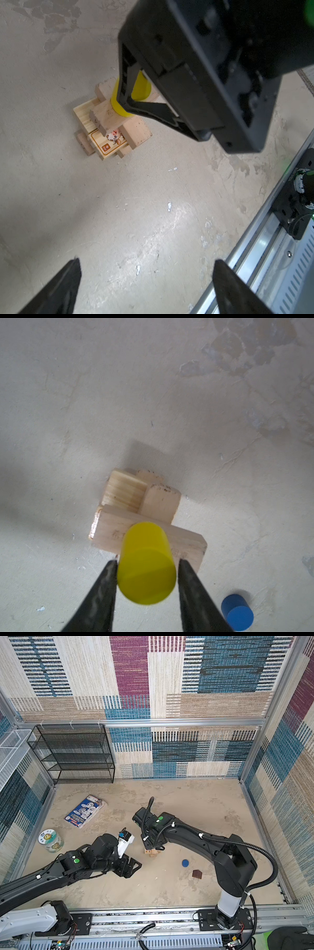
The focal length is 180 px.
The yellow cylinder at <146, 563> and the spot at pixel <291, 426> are 19 centimetres apart.
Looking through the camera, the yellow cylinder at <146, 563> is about 9 centimetres away.
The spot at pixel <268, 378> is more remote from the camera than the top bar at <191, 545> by 6 centimetres.
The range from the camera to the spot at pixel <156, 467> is 18 centimetres.
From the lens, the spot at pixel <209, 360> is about 17 centimetres away.
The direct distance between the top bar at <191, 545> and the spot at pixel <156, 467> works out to 9 centimetres.
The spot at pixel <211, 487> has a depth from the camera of 19 centimetres.
